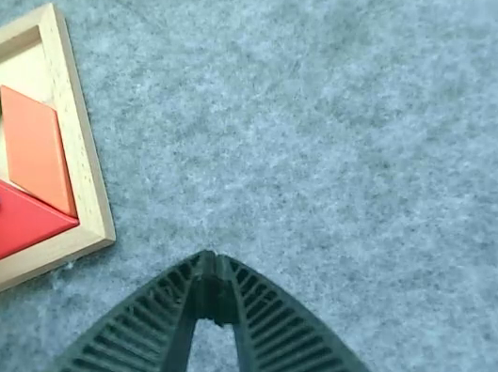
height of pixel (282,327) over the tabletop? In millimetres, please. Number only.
51
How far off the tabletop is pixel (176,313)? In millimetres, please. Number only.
53
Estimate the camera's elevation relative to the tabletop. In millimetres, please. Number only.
149
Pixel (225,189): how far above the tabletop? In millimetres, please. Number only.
0
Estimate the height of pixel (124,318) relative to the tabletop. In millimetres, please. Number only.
59
